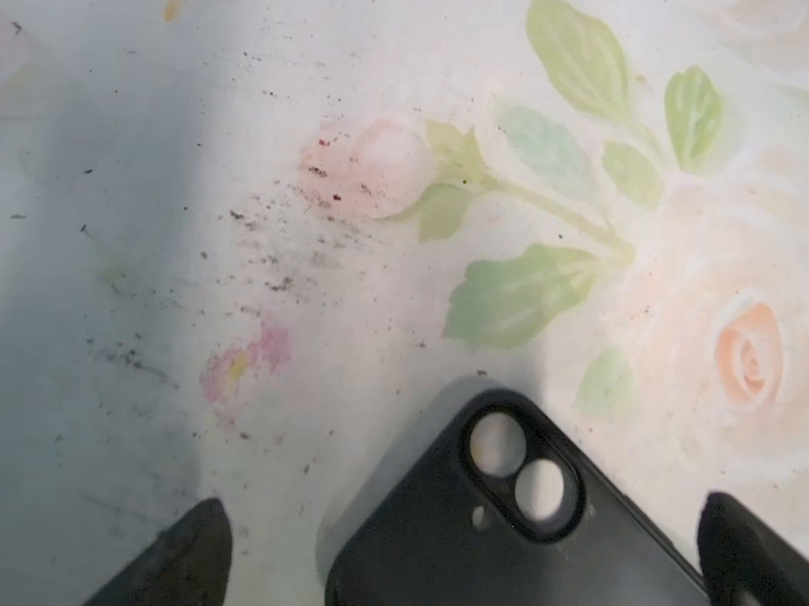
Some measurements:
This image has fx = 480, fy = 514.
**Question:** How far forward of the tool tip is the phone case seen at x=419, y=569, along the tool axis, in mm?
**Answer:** 17 mm

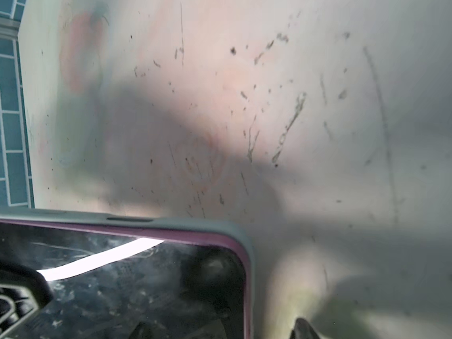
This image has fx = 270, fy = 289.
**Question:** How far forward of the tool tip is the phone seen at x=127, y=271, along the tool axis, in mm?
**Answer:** 23 mm

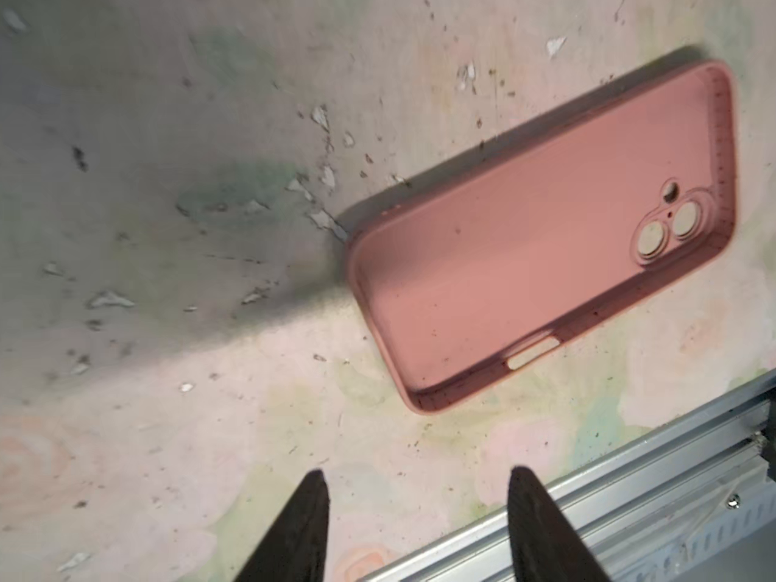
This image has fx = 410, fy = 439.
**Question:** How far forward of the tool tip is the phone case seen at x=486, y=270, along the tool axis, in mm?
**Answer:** 70 mm

